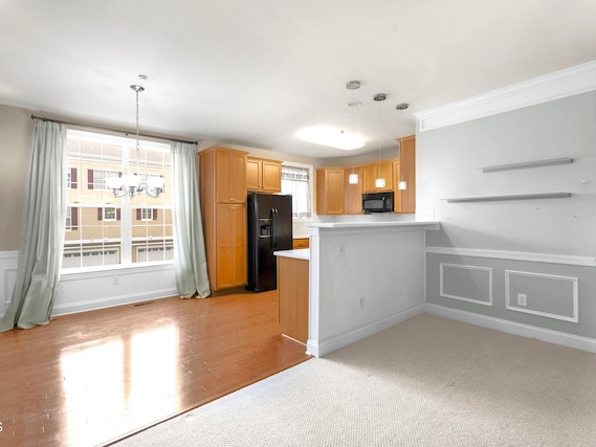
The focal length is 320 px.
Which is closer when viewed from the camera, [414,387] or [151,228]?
[414,387]

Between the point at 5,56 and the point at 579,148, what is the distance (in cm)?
518

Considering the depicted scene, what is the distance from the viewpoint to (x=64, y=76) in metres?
3.09

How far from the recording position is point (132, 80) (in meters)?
3.15

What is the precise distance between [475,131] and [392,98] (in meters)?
1.04

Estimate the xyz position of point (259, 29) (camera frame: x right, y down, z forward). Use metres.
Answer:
(-0.29, -1.44, 2.34)

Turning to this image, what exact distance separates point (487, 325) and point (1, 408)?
4319mm

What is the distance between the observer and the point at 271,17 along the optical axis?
7.20 feet

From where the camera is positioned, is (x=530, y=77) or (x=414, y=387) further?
(x=530, y=77)

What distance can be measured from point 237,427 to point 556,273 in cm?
323

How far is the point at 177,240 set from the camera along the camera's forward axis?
5.08 meters

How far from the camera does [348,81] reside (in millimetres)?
3181

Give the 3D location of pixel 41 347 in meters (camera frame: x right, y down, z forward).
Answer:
(-2.50, 1.21, 3.12)

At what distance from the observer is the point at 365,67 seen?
9.52ft

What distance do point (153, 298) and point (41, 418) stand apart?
2987 millimetres

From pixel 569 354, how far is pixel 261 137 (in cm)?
483

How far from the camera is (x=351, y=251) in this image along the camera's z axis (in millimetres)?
3129

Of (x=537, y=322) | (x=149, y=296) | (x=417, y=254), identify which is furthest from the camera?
(x=149, y=296)

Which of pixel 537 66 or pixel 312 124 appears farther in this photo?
pixel 312 124

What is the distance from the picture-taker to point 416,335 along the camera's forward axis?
329 centimetres

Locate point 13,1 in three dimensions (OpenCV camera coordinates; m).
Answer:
(-1.81, -1.42, 2.04)

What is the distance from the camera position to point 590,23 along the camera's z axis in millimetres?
2213

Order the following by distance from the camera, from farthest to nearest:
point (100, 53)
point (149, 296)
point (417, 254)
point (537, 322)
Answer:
point (149, 296), point (417, 254), point (537, 322), point (100, 53)
